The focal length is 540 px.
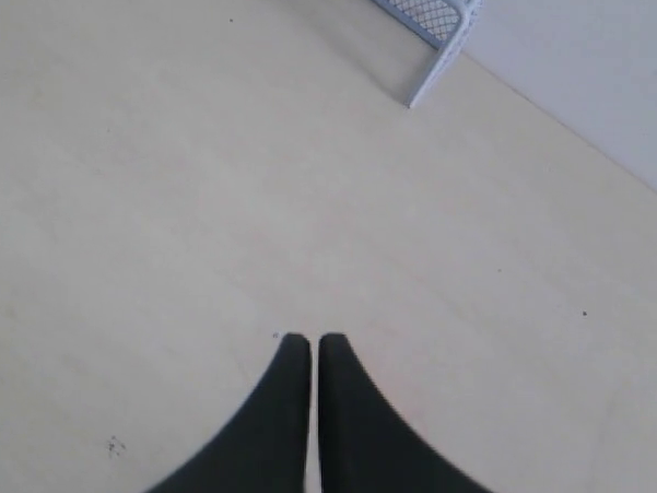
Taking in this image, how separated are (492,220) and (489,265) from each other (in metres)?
0.044

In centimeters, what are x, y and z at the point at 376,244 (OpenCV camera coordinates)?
(4.0, -0.2, 45.0)

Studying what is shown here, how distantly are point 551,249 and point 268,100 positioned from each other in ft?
0.940

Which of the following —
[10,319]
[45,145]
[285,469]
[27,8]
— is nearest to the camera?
[285,469]

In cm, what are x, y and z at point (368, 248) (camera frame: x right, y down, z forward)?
(3.4, 0.2, 44.7)

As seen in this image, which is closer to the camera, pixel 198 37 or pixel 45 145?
pixel 45 145

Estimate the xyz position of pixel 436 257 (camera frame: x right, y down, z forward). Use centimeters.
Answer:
(9.2, 0.9, 45.8)

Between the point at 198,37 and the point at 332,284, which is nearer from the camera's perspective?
the point at 332,284

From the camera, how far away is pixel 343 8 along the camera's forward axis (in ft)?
1.765

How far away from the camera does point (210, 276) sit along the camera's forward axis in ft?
1.339

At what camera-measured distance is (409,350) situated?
1.388 ft

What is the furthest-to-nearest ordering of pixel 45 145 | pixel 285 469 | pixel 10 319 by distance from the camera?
pixel 45 145, pixel 10 319, pixel 285 469

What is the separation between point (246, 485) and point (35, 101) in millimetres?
450

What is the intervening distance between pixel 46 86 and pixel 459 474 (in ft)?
1.531

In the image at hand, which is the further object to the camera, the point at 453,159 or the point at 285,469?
the point at 453,159

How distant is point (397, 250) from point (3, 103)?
33.5 cm

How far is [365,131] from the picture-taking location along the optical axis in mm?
489

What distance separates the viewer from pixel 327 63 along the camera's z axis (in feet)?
1.665

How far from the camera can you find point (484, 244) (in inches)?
18.66

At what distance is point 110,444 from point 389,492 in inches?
13.45

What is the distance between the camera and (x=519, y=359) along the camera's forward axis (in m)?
0.442

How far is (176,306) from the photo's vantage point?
395mm

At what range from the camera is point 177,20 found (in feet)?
1.596
